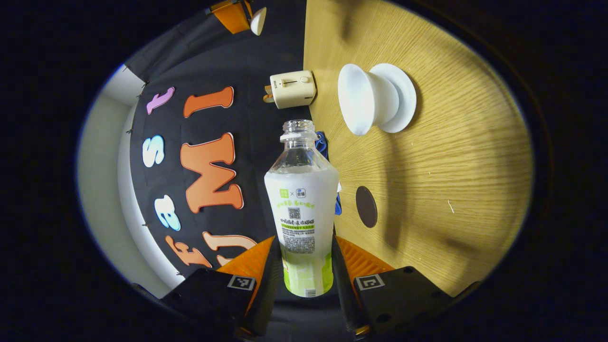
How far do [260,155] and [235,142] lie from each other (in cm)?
12.5

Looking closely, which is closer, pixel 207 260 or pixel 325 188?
pixel 325 188

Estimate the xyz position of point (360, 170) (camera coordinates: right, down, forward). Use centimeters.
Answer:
(10.0, -0.6, 25.2)

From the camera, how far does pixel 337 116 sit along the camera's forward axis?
1.071ft

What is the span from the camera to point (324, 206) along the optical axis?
0.328 feet

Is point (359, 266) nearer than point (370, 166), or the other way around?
point (359, 266)

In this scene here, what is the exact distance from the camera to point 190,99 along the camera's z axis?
0.503 m

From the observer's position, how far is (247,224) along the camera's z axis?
0.581 m

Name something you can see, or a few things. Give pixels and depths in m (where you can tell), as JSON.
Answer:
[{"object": "uncapped water bottle", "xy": [302, 200]}, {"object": "white teacup", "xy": [363, 97]}, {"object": "dark round coaster", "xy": [366, 206], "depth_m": 0.248}, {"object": "cream toaster", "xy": [292, 89], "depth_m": 0.428}]

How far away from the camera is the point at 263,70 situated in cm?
47.1

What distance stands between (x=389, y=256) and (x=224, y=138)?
2.218 feet

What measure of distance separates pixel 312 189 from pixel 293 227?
0.111 feet

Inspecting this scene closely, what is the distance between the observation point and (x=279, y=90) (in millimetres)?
424

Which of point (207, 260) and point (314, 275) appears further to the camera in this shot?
point (207, 260)

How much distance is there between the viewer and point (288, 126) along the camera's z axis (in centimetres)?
10.8

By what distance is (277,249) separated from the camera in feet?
0.371

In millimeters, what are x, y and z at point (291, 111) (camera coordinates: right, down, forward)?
(-47, -278, 557)

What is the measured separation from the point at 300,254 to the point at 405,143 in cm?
14.6
